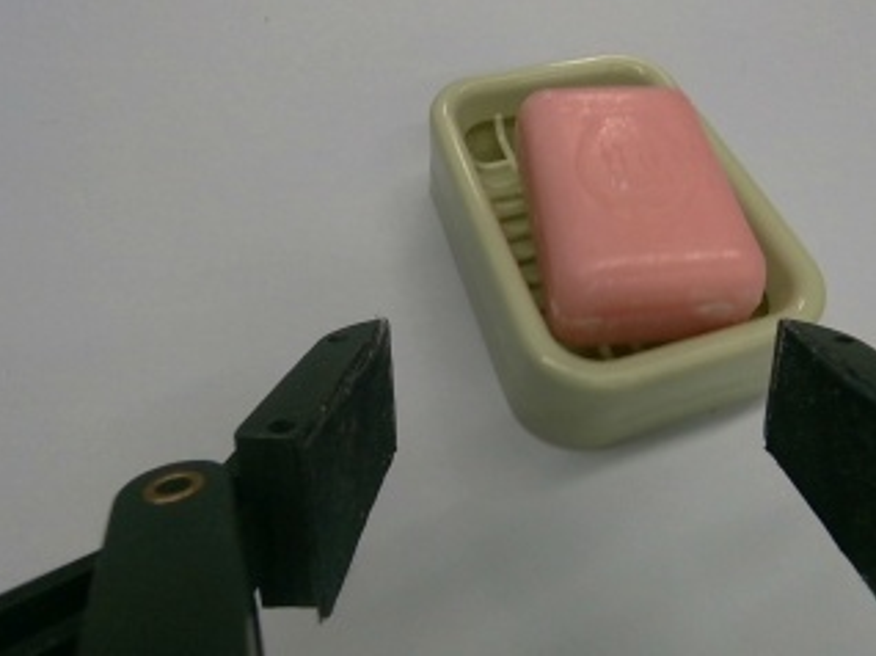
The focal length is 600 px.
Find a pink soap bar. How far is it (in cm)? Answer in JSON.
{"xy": [648, 249], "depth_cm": 15.0}
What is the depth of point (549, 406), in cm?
15.0
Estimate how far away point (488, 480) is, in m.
0.158
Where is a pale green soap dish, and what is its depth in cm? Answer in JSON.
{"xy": [593, 398], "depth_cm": 14.2}
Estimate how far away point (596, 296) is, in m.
0.148
